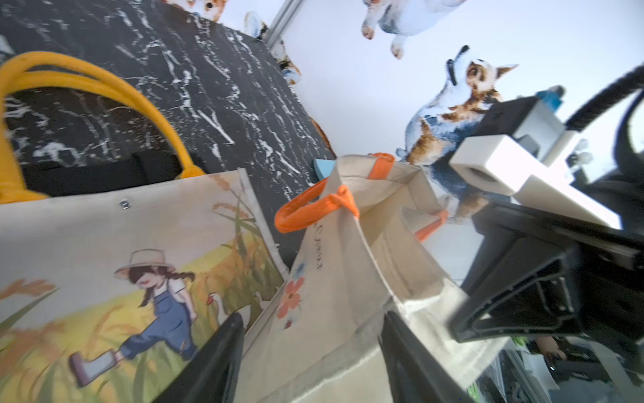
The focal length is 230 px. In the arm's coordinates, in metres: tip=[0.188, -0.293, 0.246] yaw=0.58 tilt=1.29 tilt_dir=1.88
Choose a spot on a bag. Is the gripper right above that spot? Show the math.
Bag: pixel (132, 267)
Spot straight below the gripper: (160, 368)
Offset right in the image ≈ -0.057 m
Offset up in the image ≈ 0.074 m
Image right, in the arm's axes = (cos(yaw), sin(yaw)) = (cos(0.58), sin(0.58)) = (0.836, 0.548)
Image up, in the arm's axes = (-sin(yaw), cos(yaw)) = (-0.548, 0.836)
Move = offset right × image right + offset up × image up = -0.057 × (0.836, 0.548) + 0.074 × (-0.548, 0.836) = (-0.088, 0.031) m
Goal = tip + move = (0.188, -0.293) + (-0.088, 0.031) = (0.100, -0.262) m
Distance to move = √((-0.088)² + 0.031²) = 0.093 m
Lined up (within 0.02 m)? 0.093 ≥ 0.02, so no
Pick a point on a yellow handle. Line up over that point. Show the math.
Yellow handle: pixel (106, 84)
Spot straight below the gripper: (160, 368)
Offset right in the image ≈ -0.177 m
Offset up in the image ≈ 0.268 m
Image right, in the arm's axes = (cos(yaw), sin(yaw)) = (cos(0.58), sin(0.58)) = (0.836, 0.548)
Image up, in the arm's axes = (-sin(yaw), cos(yaw)) = (-0.548, 0.836)
Move = offset right × image right + offset up × image up = -0.177 × (0.836, 0.548) + 0.268 × (-0.548, 0.836) = (-0.295, 0.127) m
Goal = tip + move = (0.188, -0.293) + (-0.295, 0.127) = (-0.107, -0.166) m
Distance to move = √((-0.295)² + 0.127²) = 0.321 m
Already lined up (within 0.02 m)? 0.321 ≥ 0.02, so no
